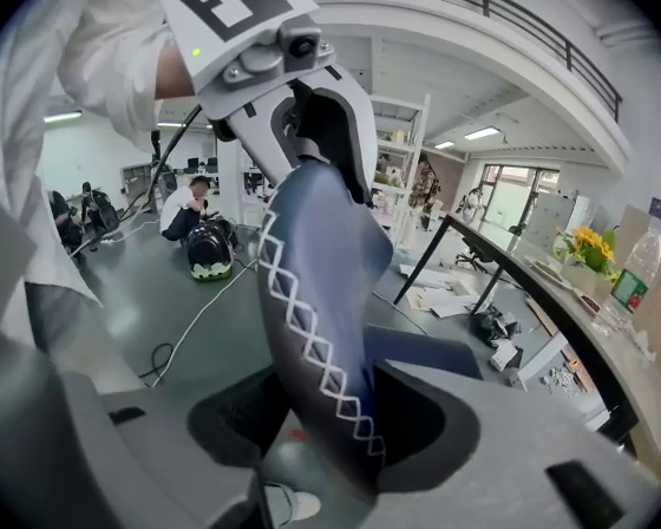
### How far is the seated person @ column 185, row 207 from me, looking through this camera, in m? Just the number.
1.335

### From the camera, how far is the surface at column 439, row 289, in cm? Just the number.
148.7

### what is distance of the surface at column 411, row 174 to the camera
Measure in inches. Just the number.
62.8

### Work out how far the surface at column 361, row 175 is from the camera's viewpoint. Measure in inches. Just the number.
5.0

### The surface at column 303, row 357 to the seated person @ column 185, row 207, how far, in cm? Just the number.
191.4

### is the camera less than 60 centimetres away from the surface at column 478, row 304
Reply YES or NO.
NO.

